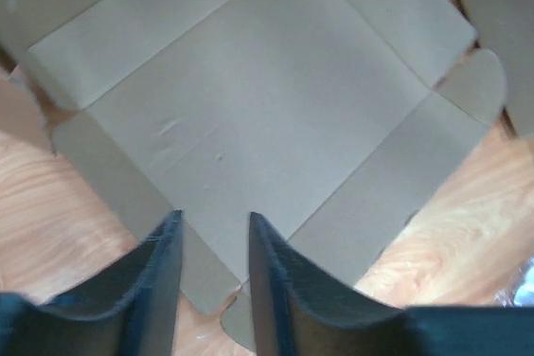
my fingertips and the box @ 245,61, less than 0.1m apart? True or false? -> False.
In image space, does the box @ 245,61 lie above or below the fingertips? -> Above.
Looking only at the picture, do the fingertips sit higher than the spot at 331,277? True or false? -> True.
